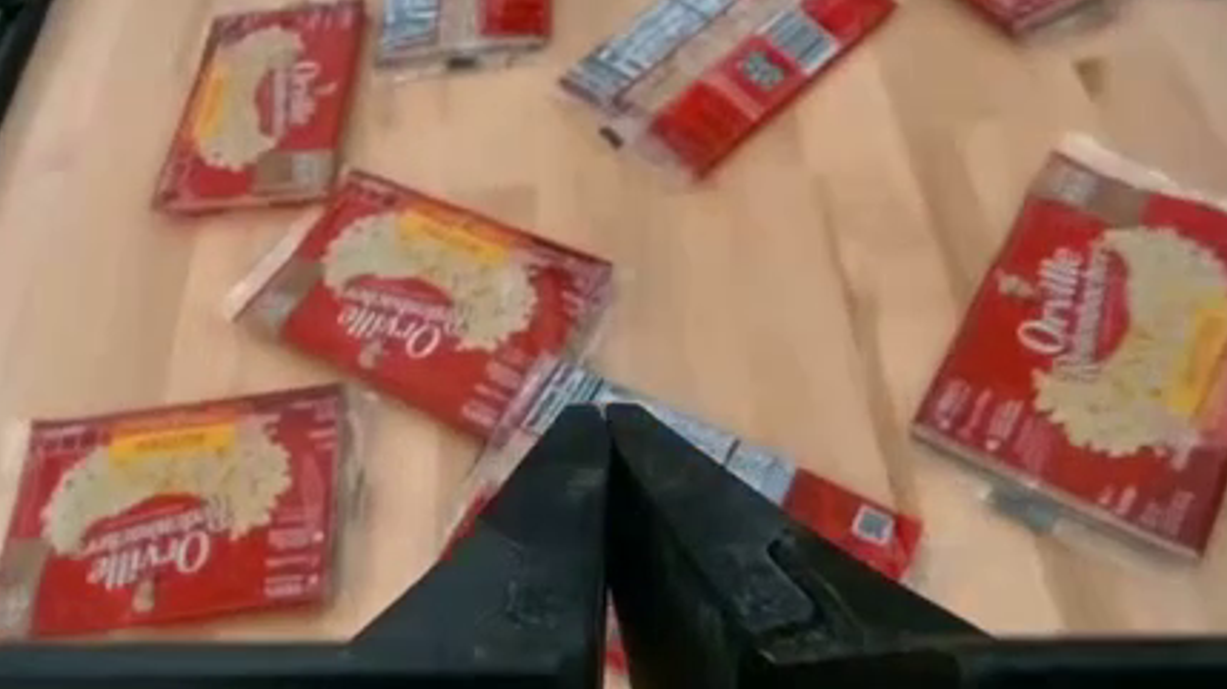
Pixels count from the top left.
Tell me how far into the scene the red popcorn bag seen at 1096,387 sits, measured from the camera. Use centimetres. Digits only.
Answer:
36.5
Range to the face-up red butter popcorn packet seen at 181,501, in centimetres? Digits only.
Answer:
40.5
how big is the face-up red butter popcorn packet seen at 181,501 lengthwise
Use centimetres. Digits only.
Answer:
15.8
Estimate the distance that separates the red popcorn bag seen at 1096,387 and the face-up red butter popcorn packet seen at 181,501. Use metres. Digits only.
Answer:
0.383
